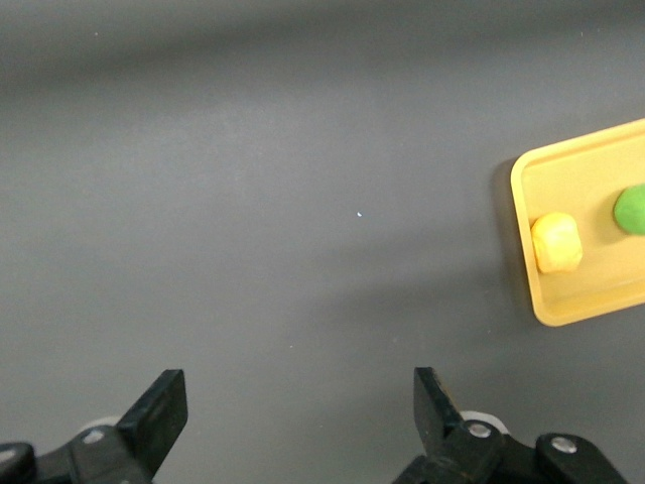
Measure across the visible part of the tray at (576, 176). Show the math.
True size ≈ 26.2 cm
Edges: (575, 138), (606, 312)
Size in the image = √((606 - 575)² + (312 - 138)²) = 177 px
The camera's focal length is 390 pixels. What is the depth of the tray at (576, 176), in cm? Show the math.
Distance from the camera = focal length × true size / size in the image = 390 × 26.2 / 177 = 57.7 cm
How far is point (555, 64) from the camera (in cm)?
54.5
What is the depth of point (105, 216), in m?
0.557
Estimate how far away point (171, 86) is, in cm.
53.2
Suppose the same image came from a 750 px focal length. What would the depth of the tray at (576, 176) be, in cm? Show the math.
Distance from the camera = focal length × true size / size in the image = 750 × 26.2 / 177 = 111.0 cm
